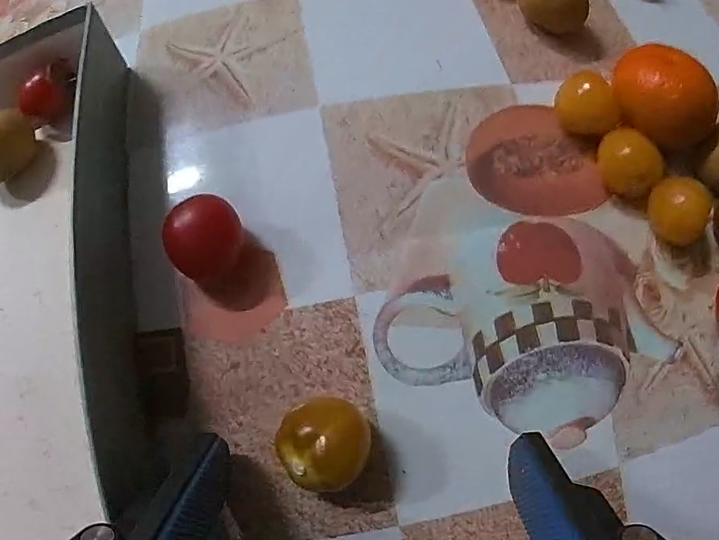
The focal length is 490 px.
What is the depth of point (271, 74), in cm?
15.2
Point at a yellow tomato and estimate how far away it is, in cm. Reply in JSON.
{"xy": [323, 443], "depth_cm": 10.8}
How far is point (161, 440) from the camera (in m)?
0.126
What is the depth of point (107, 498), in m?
0.088
